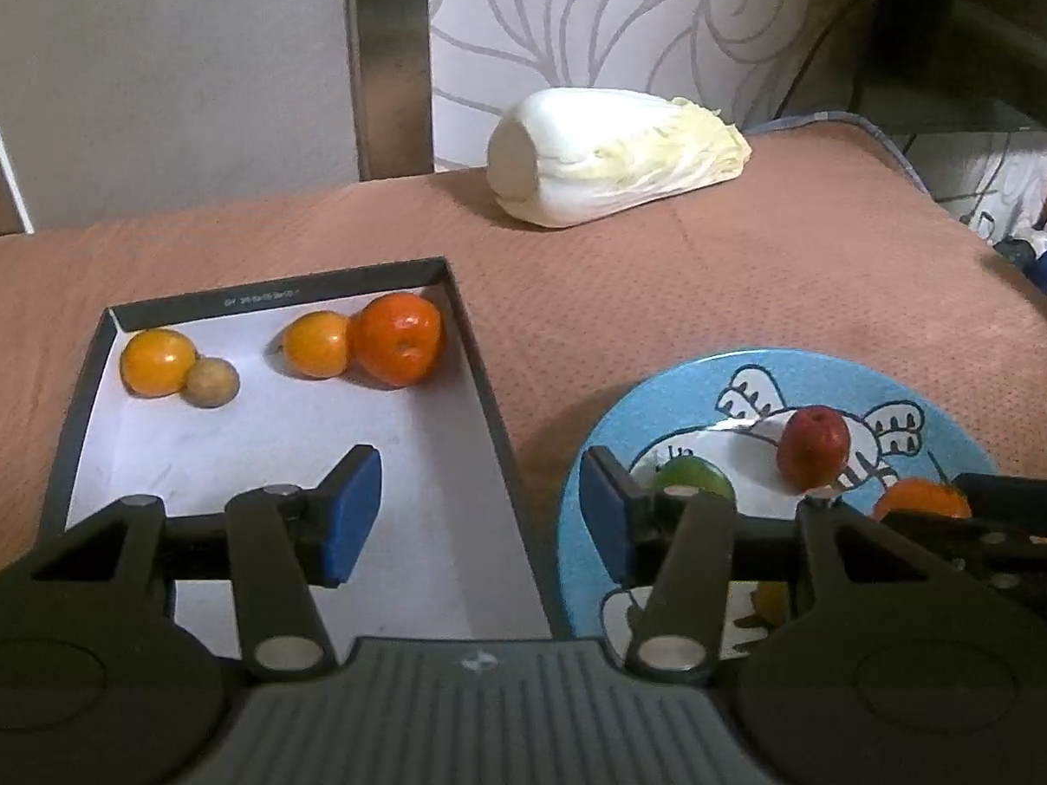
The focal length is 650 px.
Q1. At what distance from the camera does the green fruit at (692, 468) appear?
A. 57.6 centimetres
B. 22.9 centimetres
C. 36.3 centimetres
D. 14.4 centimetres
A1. B

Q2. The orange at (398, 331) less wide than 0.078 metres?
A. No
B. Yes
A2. B

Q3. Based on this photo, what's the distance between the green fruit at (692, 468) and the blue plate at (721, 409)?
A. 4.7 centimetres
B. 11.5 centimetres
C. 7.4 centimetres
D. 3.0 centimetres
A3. A

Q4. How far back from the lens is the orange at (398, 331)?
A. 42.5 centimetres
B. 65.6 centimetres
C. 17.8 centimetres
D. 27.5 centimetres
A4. D

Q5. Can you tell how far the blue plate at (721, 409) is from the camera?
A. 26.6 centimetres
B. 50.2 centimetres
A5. A

